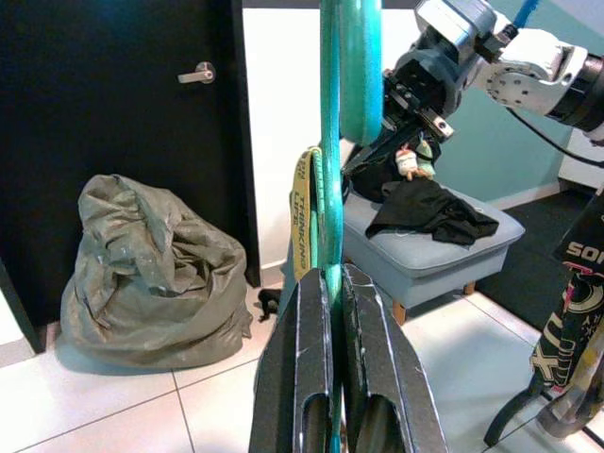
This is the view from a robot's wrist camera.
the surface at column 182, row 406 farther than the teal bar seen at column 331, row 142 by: 35.9 inches
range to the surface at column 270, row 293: 51.9 inches
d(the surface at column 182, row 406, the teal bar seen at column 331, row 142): 43.4 inches
